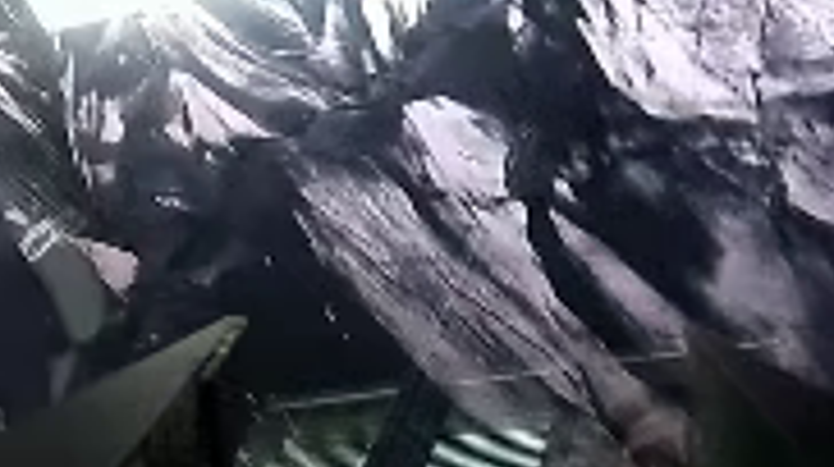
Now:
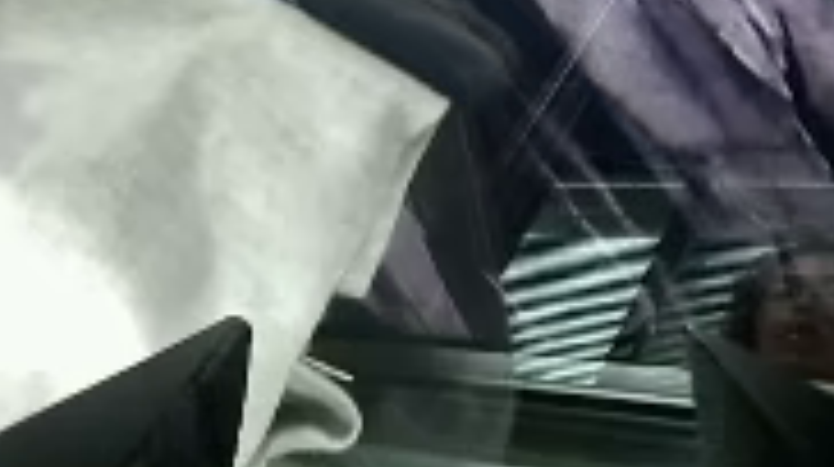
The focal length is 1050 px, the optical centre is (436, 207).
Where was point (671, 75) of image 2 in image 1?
[518, 407]
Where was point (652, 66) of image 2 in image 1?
[504, 402]
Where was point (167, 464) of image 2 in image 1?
on the gripper
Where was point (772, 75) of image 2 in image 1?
[583, 402]
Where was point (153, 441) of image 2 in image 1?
on the gripper
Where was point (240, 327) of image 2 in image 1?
on the gripper
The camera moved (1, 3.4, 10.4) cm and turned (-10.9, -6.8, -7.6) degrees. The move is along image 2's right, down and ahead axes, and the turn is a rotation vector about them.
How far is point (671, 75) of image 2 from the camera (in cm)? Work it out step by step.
Match in image 1: (518, 407)
Lens distortion: small
Corrected for the turn = (518, 407) rotated by (10.9, 6.8, 7.6) degrees = (628, 224)
Disparity in y = 224 - 75 = 149 px
Pixels from centre = 224 - 207 = 17 px
Depth = (focal length * move down - pixels from centre * move ahead) / disparity = (1050 * 3.4 - 17 * 10.4) / 149 = (3570 - 176.8) / 149 = 3393.2 / 149 = 22.8 cm
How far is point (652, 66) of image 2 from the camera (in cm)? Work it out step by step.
Match in image 1: (504, 402)
Lens distortion: small
Corrected for the turn = (504, 402) rotated by (10.9, 6.8, 7.6) degrees = (615, 217)
Disparity in y = 217 - 66 = 151 px
Pixels from centre = 217 - 207 = 10 px
Depth = (focal length * move down - pixels from centre * move ahead) / disparity = (1050 * 3.4 - 10 * 10.4) / 151 = (3570 - 104) / 151 = 3466 / 151 = 23.0 cm
